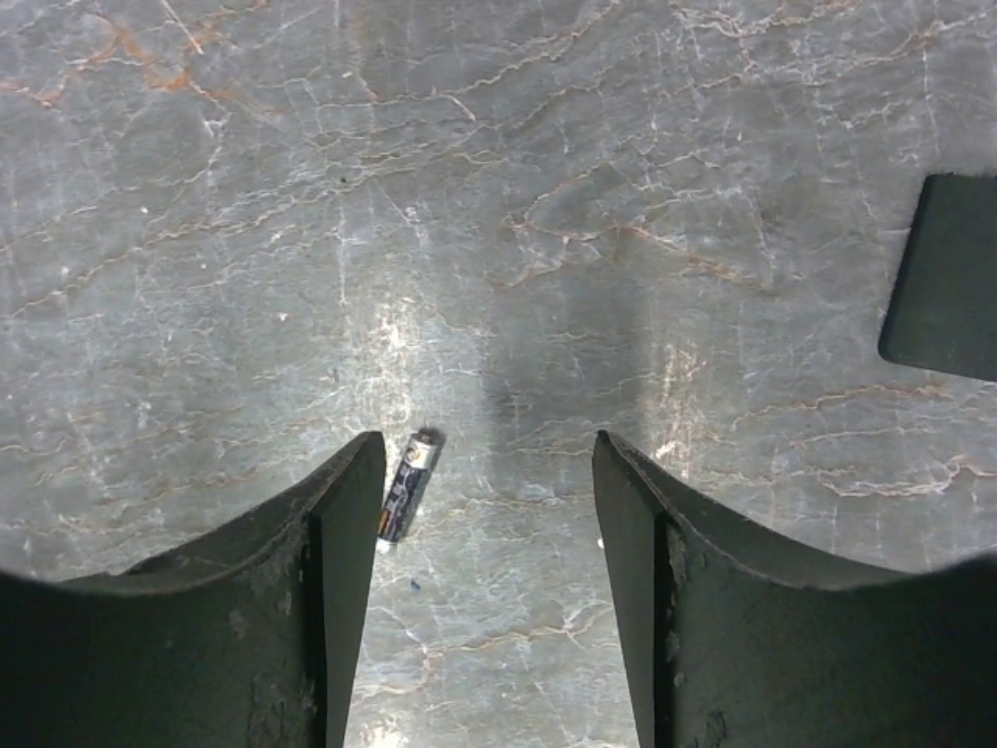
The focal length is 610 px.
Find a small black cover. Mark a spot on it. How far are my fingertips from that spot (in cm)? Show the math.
Where the fingertips would meet: pixel (486, 449), depth ~ 14.9 cm
Small black cover: pixel (940, 326), depth ~ 17.9 cm
Forward = object depth - fingertip depth = 17.9 - 14.9 = 3.0 cm
Right of the fingertips ~ 13.5 cm
Down from the fingertips ~ -3.3 cm
Straight-line distance = sqrt(forward**2 + right**2 + down**2) = sqrt(3.0**2 + 13.5**2 + (-3.3)**2) = 14.2 cm
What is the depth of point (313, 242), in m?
0.206
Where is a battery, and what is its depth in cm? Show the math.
Location: (424, 444)
Edges: (382, 550), (431, 428)
Size in the image = sqrt((431 - 382)**2 + (550 - 428)**2) = 131 px
True size ~ 4.6 cm
Distance from the camera = focal length * true size / size in the image = 610 * 4.6 / 131 = 21.4 cm
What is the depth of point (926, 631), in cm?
4.2
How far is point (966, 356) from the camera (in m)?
0.180
